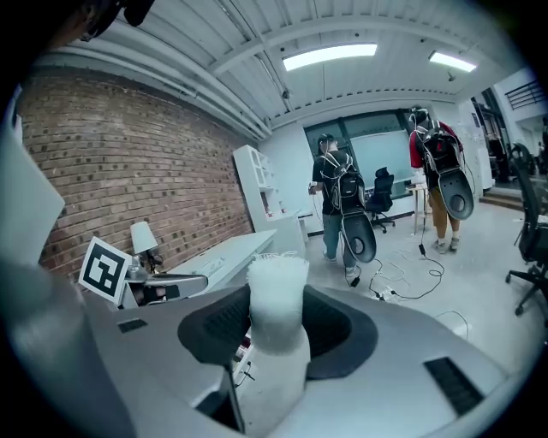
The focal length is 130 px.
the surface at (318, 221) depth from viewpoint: 3.2 m
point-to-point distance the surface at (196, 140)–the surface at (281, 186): 2.1 m
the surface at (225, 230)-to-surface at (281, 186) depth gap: 1.5 m
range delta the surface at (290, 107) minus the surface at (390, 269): 1.3 m
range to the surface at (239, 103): 1.5 m
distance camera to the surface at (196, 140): 1.3 m
